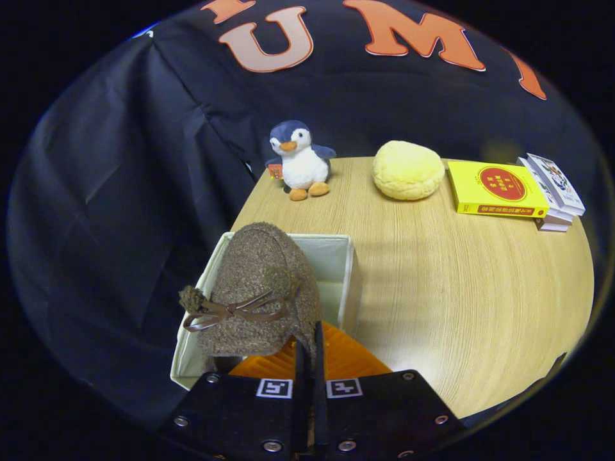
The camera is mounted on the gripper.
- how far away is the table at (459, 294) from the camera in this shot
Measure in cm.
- ~28.3 centimeters
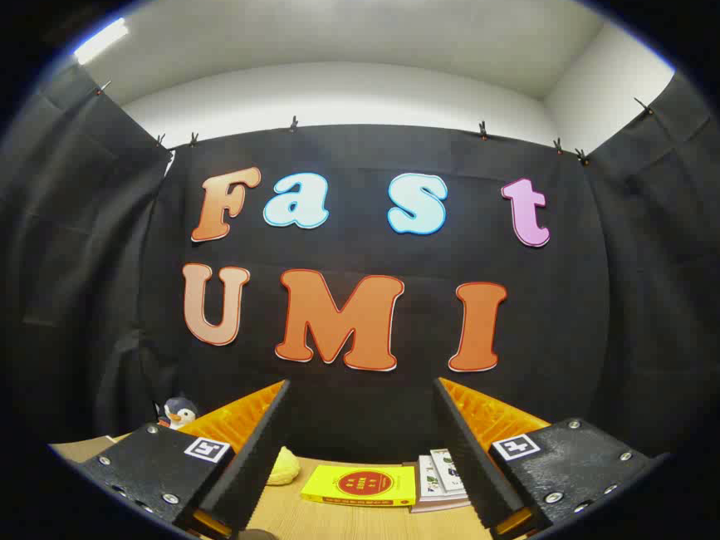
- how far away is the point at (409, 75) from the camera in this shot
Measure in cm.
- ~137.9 centimeters
